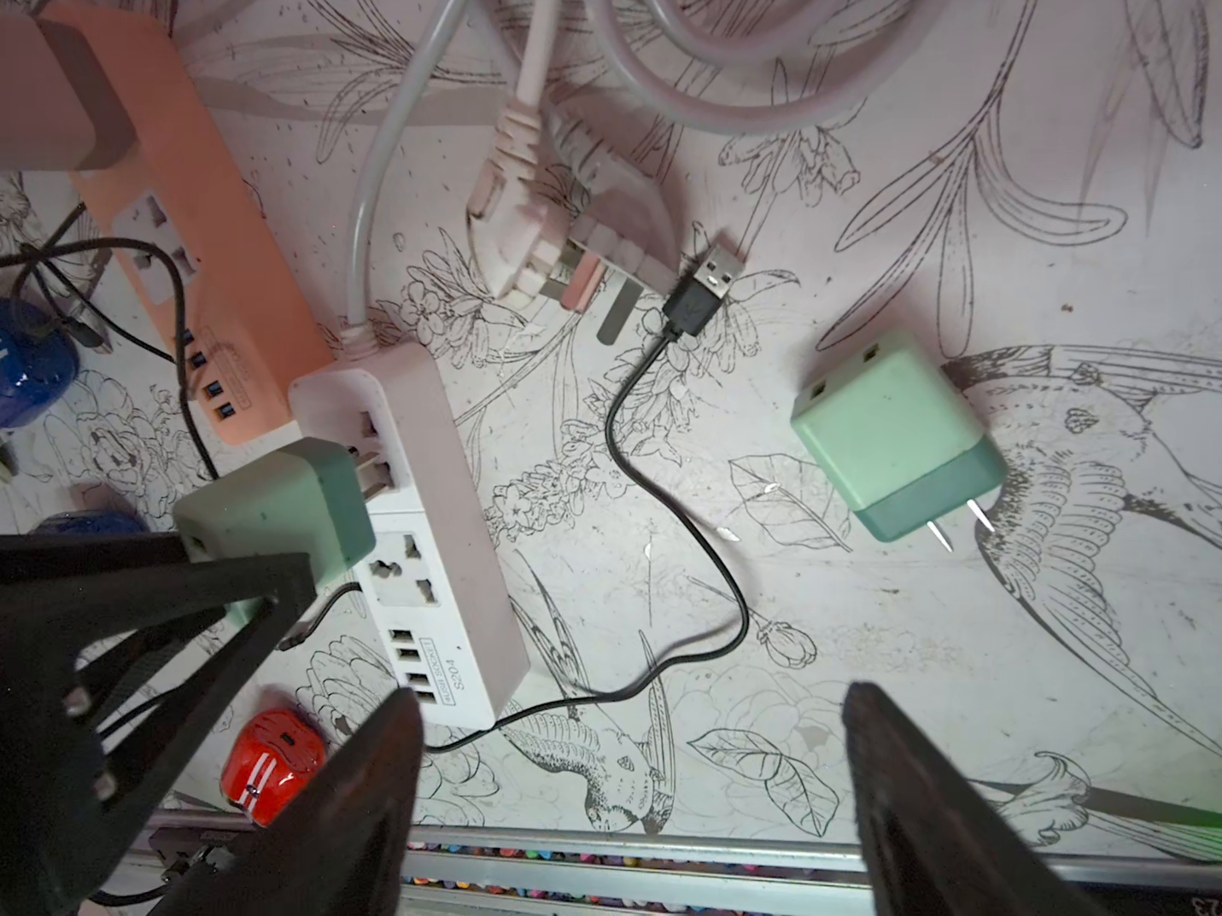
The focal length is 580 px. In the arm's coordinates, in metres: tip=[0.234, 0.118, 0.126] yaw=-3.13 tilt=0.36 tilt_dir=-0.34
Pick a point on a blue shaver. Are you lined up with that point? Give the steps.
Blue shaver: at (8, 370)
Where the gripper would land: (752, 433)
Error right in the picture ≈ -0.369 m
Error up in the picture ≈ -0.009 m (measured in the arm's xy plane; from this camera angle, the point appears above the landing spot)
Picture right, in the arm's axes = (cos(yaw), sin(yaw)) = (cos(-3.13), sin(-3.13)) = (-1.000, -0.012)
Picture up, in the arm's axes = (-sin(yaw), cos(yaw)) = (0.012, -1.000)
Move = error right × picture right + error up × picture up = -0.369 × (-1.000, -0.012) + (-0.009) × (0.012, -1.000) = (0.369, 0.013) m
Goal = tip + move = (0.234, 0.118) + (0.369, 0.013) = (0.603, 0.131) m
Distance to move = √(0.369² + 0.013²) = 0.369 m
Lined up (within 0.02 m)? 0.369 ≥ 0.02, so no
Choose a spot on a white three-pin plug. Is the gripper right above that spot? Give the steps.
White three-pin plug: at (511, 230)
Where the gripper would land: (752, 433)
Error right in the picture ≈ -0.071 m
Error up in the picture ≈ 0.065 m
Picture right, in the arm's axes = (cos(yaw), sin(yaw)) = (cos(-3.13), sin(-3.13)) = (-1.000, -0.012)
Picture up, in the arm's axes = (-sin(yaw), cos(yaw)) = (0.012, -1.000)
Move = error right × picture right + error up × picture up = -0.071 × (-1.000, -0.012) + 0.065 × (0.012, -1.000) = (0.072, -0.064) m
Goal = tip + move = (0.234, 0.118) + (0.072, -0.064) = (0.306, 0.054) m
Distance to move = √(0.072² + (-0.064)²) = 0.096 m
Lined up (within 0.02 m)? 0.096 ≥ 0.02, so no
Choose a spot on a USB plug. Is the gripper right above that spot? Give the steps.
USB plug: at (704, 282)
Where the gripper would land: (752, 433)
Error right in the picture ≈ -0.018 m
Error up in the picture ≈ 0.049 m
Picture right, in the arm's axes = (cos(yaw), sin(yaw)) = (cos(-3.13), sin(-3.13)) = (-1.000, -0.012)
Picture up, in the arm's axes = (-sin(yaw), cos(yaw)) = (0.012, -1.000)
Move = error right × picture right + error up × picture up = -0.018 × (-1.000, -0.012) + 0.049 × (0.012, -1.000) = (0.019, -0.049) m
Goal = tip + move = (0.234, 0.118) + (0.019, -0.049) = (0.253, 0.069) m
Distance to move = √(0.019² + (-0.049)²) = 0.053 m
Lined up (within 0.02 m)? 0.053 ≥ 0.02, so no
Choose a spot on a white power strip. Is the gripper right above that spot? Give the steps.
White power strip: at (439, 528)
Where the gripper would land: (752, 433)
Error right in the picture ≈ -0.120 m
Error up in the picture ≈ -0.048 m
Picture right, in the arm's axes = (cos(yaw), sin(yaw)) = (cos(-3.13), sin(-3.13)) = (-1.000, -0.012)
Picture up, in the arm's axes = (-sin(yaw), cos(yaw)) = (0.012, -1.000)
Move = error right × picture right + error up × picture up = -0.120 × (-1.000, -0.012) + (-0.048) × (0.012, -1.000) = (0.119, 0.049) m
Goal = tip + move = (0.234, 0.118) + (0.119, 0.049) = (0.353, 0.167) m
Distance to move = √(0.119² + 0.049²) = 0.129 m
Lined up (within 0.02 m)? 0.129 ≥ 0.02, so no
